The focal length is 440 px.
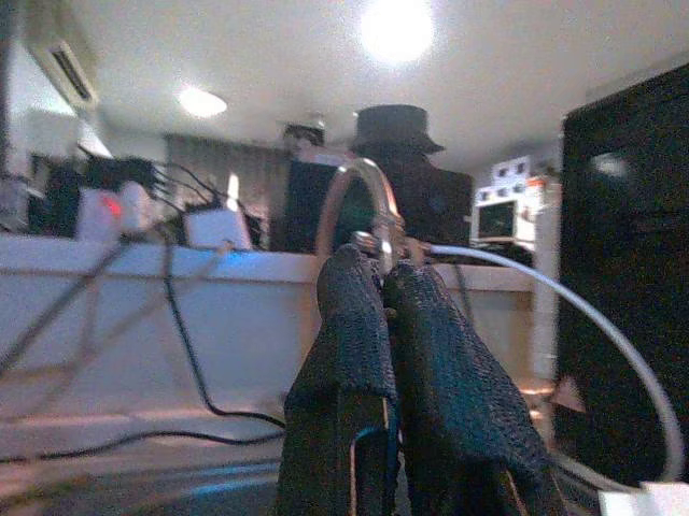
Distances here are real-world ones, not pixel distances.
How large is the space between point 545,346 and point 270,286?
1.208 feet

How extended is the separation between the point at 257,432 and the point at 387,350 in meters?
0.499

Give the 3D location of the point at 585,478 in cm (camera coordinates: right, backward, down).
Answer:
(26.5, -48.3, 24.5)

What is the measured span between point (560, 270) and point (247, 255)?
39.4 centimetres

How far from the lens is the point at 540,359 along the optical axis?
585 mm

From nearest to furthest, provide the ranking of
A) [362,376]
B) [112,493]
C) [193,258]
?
[362,376]
[112,493]
[193,258]

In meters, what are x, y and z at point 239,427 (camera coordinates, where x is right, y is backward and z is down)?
(-0.127, -0.510, 0.197)

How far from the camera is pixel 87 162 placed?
1.683 ft

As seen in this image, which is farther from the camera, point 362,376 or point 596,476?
point 596,476

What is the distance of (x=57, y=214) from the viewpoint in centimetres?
49.6

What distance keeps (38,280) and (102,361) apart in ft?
0.349

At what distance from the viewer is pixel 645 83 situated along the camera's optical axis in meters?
0.467

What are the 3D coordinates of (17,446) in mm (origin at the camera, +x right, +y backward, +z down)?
(-334, -438, 189)

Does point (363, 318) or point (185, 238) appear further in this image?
point (185, 238)

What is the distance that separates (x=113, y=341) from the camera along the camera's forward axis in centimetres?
46.6

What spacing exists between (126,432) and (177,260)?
198 mm

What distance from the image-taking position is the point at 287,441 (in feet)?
0.205

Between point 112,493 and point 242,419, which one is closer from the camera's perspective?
point 112,493

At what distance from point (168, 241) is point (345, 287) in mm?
449

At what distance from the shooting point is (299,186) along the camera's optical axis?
2.119ft

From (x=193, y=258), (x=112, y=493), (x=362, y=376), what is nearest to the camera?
(x=362, y=376)

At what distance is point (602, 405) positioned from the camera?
485 mm

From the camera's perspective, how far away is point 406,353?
7.2 centimetres
